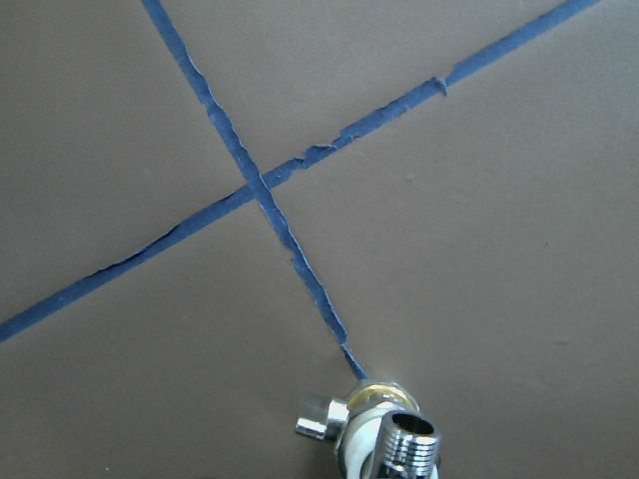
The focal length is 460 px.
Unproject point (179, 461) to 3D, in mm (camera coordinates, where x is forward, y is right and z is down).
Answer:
(266, -82, 129)

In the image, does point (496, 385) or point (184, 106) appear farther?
point (184, 106)

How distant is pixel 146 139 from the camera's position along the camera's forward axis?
285 mm

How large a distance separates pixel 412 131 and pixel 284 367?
16.0cm

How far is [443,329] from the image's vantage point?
0.877 feet

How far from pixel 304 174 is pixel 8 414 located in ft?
0.74

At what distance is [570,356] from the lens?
263mm

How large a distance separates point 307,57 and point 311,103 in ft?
0.10

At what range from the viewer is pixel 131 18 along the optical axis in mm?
293

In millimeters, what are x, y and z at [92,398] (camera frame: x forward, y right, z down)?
(271, -134, 95)

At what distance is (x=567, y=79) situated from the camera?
0.913ft

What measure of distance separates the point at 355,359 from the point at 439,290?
63mm

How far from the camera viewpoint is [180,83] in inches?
11.31

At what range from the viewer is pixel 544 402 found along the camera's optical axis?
26.1 centimetres

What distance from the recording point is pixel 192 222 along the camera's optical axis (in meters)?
0.28

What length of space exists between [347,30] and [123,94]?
0.15 metres

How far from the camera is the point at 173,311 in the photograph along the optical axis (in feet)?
0.90

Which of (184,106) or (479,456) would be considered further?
(184,106)

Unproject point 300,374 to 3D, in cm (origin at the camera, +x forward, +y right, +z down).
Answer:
(26.8, -1.2, 7.9)

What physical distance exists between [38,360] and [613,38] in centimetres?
39.8
